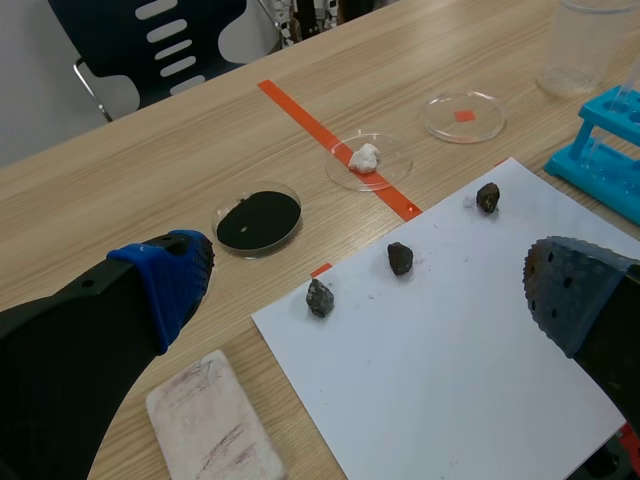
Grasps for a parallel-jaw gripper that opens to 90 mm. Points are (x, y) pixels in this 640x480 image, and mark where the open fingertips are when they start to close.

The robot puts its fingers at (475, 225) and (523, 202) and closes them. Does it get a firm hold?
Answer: No

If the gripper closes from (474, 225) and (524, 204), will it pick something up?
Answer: No

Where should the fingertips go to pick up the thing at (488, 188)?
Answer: [[470, 210], [503, 194]]

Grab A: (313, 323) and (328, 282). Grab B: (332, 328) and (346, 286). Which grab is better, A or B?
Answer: A

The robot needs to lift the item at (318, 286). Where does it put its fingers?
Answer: [[295, 309], [346, 295]]

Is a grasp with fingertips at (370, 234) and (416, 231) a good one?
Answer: No

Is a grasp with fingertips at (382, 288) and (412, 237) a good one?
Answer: Yes

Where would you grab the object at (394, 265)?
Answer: [[375, 265], [424, 258]]

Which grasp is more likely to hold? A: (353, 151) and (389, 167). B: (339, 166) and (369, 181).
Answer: A

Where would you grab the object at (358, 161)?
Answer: [[348, 155], [386, 169]]

